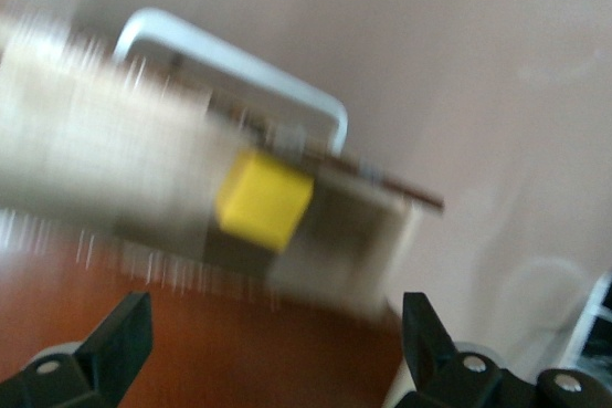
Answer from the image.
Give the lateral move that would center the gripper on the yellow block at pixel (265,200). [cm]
Around 1.6 centimetres left.
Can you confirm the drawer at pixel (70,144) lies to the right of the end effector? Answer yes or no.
No.
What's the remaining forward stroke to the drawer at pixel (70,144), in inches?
4.3 inches ahead.
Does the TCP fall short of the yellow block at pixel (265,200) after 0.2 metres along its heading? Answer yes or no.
No.
